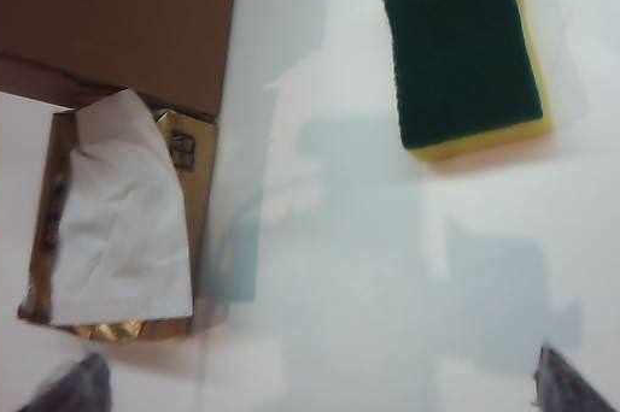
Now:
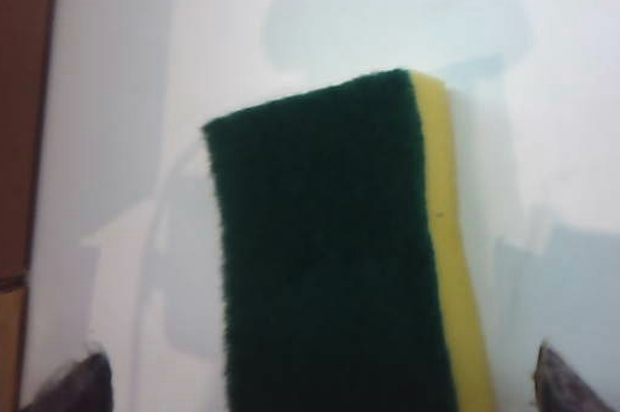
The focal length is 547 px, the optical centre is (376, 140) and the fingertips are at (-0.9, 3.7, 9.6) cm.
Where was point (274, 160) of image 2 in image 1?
out of view
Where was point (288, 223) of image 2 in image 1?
[433, 16]
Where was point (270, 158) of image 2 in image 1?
out of view
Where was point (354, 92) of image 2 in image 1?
out of view
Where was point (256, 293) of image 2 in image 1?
[415, 57]
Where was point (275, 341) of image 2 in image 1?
[429, 79]
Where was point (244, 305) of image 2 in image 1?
[407, 64]
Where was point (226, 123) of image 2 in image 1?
out of view
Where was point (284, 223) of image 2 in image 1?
[430, 16]
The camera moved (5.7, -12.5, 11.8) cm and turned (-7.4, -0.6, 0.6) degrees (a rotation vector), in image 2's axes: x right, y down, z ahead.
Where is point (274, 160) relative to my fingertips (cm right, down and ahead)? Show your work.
Same point in image 1: out of view, so can't triangulate
Depth ≈ 15.8 cm
Right of the camera = (x − centre x) × depth ÷ focal length = (274 − 376) × 15.8 ÷ 547 = -2.9 cm
Down from the camera = (y − centre y) × depth ÷ focal length = (160 − 140) × 15.8 ÷ 547 = 0.6 cm
From the fingertips = (right, down, depth) − fingertips = (-2.9, 0.6, 15.8) − (-0.9, 3.7, 9.6) = (-2.0, -3.1, 6.2) cm
Is that point where the fingertips would close? no
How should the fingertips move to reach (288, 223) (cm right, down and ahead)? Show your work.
Same point in image 1: (433, 16)
Lens distortion: small
Without the rotation = (433, 16) rotated by (7.4, 0.6, -0.6) degrees = (439, -62)
Disparity in y = -62 − 223 = -285 px
Pixels from centre = -62 − 140 = -202 px
Depth = (focal length × move down − pixels from centre × move ahead) ÷ disparity = (547 × (-12.5) − (-202) × 11.8) ÷ (-285) = (-6837.5 − (-2383.6)) ÷ (-285) = -4453.9 ÷ (-285) = 15.6 cm
Right of the camera = (x − centre x) × depth ÷ focal length = (288 − 376) × 15.6 ÷ 547 = -2.5 cm
Down from the camera = (y − centre y) × depth ÷ focal length = (223 − 140) × 15.6 ÷ 547 = 2.4 cm
From the fingertips = (right, down, depth) − fingertips = (-2.5, 2.4, 15.6) − (-0.9, 3.7, 9.6) = (-1.6, -1.3, 6.0) cm
Is that point where the fingertips would close? no
